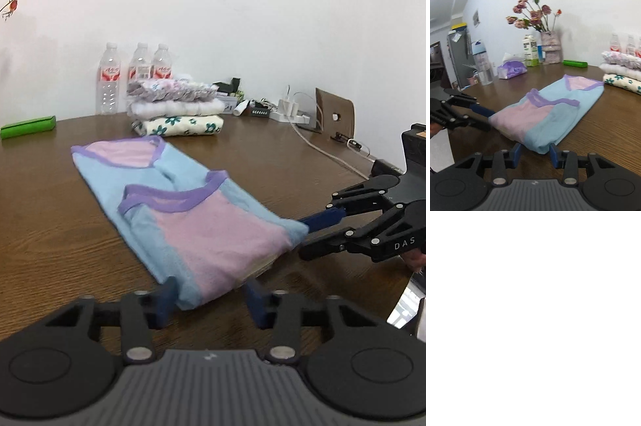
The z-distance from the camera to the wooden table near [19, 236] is 0.194 m.
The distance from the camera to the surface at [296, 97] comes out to 1.006 m.
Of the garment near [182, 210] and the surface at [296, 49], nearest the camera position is the garment near [182, 210].
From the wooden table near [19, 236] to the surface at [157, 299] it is 0.199 m.
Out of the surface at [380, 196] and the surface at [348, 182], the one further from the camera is the surface at [348, 182].
